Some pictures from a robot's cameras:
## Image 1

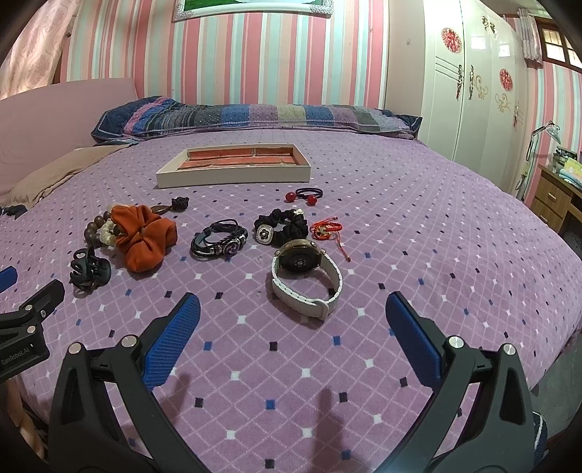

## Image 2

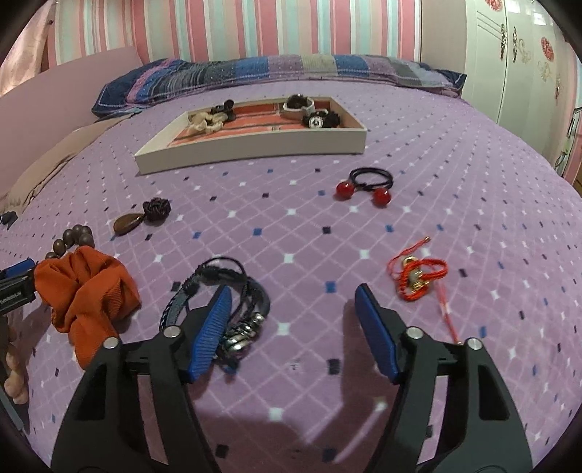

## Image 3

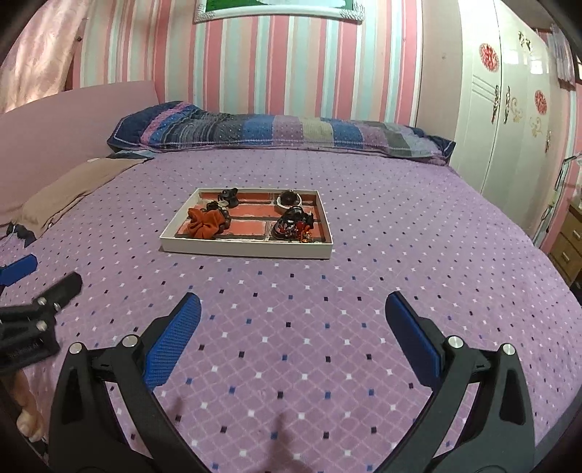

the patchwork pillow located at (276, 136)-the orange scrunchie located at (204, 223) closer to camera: The orange scrunchie.
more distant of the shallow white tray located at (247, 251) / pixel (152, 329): The shallow white tray located at (247, 251).
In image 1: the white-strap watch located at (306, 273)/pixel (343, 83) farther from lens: Pixel (343, 83).
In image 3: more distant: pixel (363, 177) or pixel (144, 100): Pixel (144, 100).
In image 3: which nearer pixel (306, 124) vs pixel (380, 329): Pixel (380, 329).
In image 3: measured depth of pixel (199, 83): 146.3 cm.
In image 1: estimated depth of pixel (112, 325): 15.5 cm.
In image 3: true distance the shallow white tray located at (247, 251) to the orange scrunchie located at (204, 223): 11.2 cm.
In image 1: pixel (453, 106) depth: 114.1 cm.
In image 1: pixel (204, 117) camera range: 112.4 cm.
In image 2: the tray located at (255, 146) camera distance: 26.9 cm.
